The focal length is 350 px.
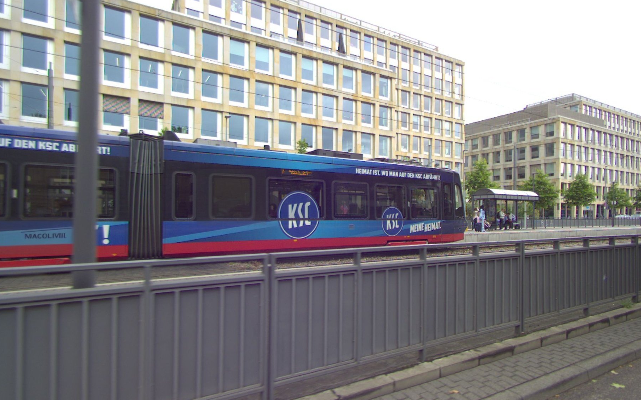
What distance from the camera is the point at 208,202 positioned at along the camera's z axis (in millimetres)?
9663

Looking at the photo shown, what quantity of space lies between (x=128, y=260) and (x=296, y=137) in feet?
99.5

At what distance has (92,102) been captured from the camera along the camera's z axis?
6.54 ft

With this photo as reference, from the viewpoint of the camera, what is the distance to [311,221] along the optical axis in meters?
11.3

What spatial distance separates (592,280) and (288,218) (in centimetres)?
785

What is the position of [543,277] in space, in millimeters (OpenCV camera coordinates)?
(2534, 850, 3939)

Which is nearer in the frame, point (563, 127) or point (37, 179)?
point (37, 179)

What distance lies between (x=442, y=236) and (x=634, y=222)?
106 feet

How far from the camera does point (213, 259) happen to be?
10.6m

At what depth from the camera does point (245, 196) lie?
12144mm

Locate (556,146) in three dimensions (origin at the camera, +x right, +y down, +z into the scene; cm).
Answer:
(4480, -970, 6624)

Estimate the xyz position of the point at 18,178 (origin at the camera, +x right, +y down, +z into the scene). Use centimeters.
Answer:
(-672, -45, 781)

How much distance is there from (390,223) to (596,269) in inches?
331

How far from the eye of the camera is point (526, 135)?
7108 centimetres

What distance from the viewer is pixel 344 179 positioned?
1195 cm

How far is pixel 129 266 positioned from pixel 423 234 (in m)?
10.2

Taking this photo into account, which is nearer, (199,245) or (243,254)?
(199,245)

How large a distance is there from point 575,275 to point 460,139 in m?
69.9

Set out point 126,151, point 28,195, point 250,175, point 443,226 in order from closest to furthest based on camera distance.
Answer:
point 28,195 → point 126,151 → point 250,175 → point 443,226

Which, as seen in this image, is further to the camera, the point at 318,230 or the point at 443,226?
the point at 443,226

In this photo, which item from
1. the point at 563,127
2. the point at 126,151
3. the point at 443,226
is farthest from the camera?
the point at 563,127

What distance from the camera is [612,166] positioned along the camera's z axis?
78147 millimetres

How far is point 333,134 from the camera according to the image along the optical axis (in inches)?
1646
